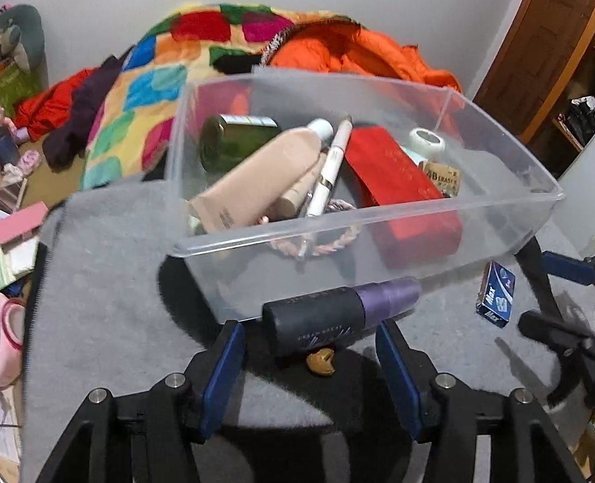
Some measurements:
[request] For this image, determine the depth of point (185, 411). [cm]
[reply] Close to 6.4cm.
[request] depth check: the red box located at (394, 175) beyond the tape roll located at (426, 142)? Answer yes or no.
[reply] No.
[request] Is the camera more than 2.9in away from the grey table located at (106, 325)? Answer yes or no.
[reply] Yes.
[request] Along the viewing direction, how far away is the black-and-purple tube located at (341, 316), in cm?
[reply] Roughly 12.0cm.
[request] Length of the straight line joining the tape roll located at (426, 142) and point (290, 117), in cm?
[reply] About 12.8cm.
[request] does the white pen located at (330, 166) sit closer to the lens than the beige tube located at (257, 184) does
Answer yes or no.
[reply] No.
